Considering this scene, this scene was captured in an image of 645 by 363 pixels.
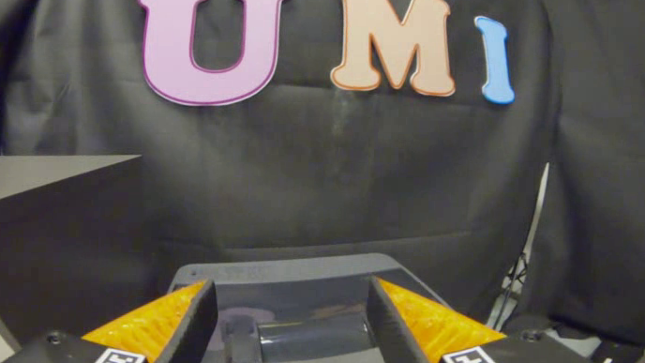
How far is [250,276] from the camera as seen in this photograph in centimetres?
43.3

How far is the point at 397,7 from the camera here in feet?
1.82

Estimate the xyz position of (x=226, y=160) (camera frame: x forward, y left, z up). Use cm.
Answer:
(55.6, 18.0, 4.4)

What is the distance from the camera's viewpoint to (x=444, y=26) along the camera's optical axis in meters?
0.60

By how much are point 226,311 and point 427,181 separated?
52.3 centimetres

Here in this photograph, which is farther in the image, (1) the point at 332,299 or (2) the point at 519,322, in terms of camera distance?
(2) the point at 519,322

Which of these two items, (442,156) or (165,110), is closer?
(165,110)

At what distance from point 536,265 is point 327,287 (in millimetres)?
1042

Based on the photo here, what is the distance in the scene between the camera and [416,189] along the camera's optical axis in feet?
2.21

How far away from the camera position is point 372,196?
647 mm

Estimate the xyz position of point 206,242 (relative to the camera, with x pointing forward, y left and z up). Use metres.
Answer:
(0.583, 0.233, -0.145)

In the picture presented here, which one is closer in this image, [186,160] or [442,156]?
[186,160]

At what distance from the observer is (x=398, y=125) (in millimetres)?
618

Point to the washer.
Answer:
(219,278)

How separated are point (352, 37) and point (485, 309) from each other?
1.05 m

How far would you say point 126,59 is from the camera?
0.46m

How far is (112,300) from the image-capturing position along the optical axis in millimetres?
214

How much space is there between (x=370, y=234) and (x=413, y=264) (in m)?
0.16
